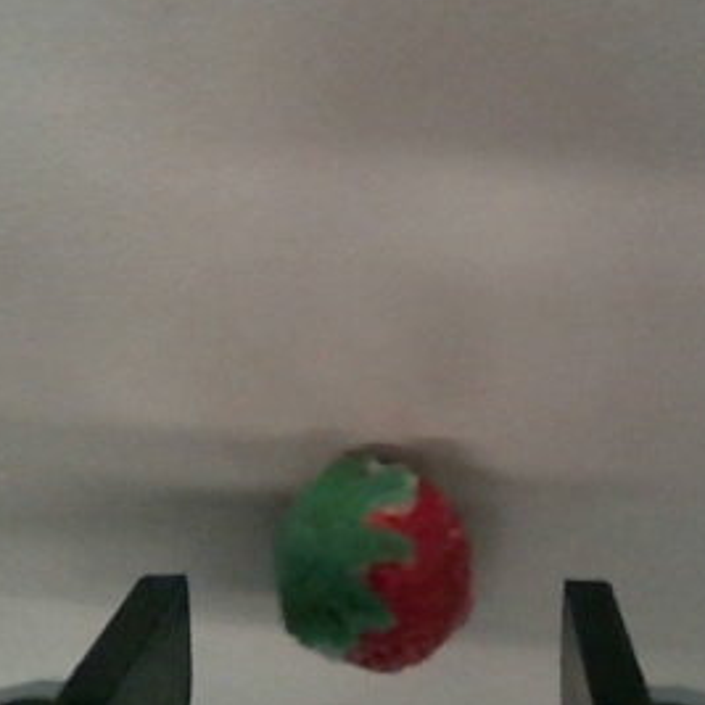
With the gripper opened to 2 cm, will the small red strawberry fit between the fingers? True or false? false
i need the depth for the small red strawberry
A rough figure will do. approximately 15 cm
